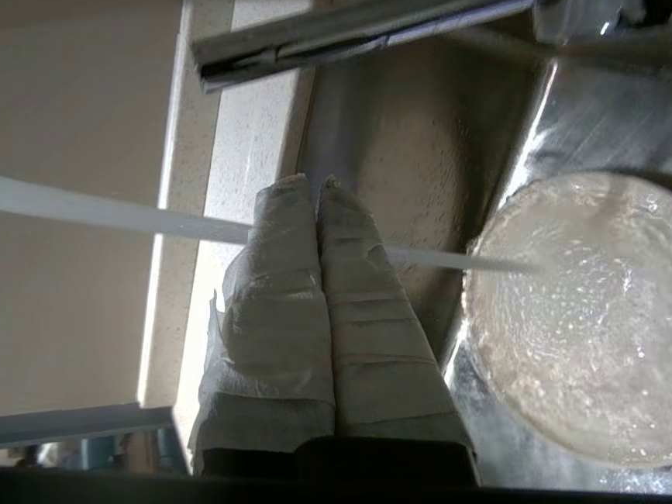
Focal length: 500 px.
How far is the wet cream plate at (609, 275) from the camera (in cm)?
34.0
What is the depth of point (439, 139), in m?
0.41
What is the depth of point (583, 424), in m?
0.35
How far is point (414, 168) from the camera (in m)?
0.41
